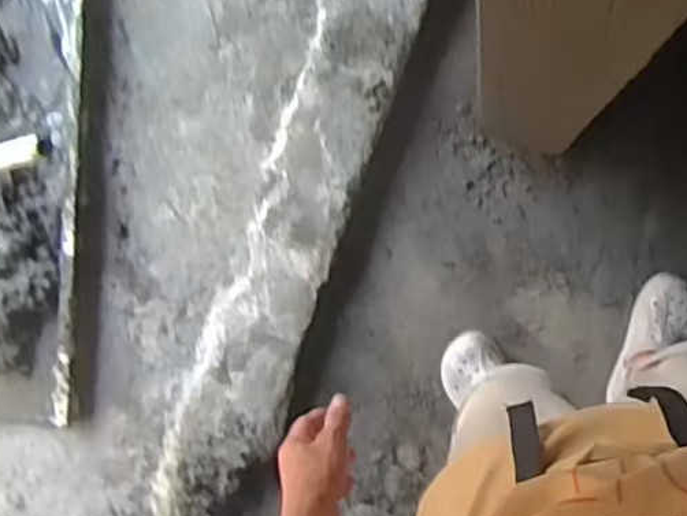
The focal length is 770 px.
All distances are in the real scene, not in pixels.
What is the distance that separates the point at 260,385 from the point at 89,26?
0.680 m

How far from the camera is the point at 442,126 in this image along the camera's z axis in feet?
4.483

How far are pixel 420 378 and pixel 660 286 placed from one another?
0.458 m

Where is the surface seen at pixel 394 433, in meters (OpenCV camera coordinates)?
(0.096, 0.326, 1.408)

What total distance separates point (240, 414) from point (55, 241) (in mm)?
434

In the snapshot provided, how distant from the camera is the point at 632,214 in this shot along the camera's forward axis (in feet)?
4.306

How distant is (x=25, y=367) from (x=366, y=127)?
0.748 metres

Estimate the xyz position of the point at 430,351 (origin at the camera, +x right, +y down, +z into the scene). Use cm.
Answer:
(16.0, 17.1, 138.9)

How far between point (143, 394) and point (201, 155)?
17.68 inches

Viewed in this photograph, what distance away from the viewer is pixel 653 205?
130.4 cm

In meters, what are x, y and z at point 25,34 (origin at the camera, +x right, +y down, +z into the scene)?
(-0.530, -0.371, 1.466)

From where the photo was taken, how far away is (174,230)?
4.741ft

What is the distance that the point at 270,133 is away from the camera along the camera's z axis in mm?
1425

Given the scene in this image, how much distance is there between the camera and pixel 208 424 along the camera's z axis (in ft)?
4.630

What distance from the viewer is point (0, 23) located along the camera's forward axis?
4.820ft

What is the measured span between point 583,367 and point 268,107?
0.725m

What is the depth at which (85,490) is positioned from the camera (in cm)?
148.7

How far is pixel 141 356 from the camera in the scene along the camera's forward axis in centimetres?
146.1
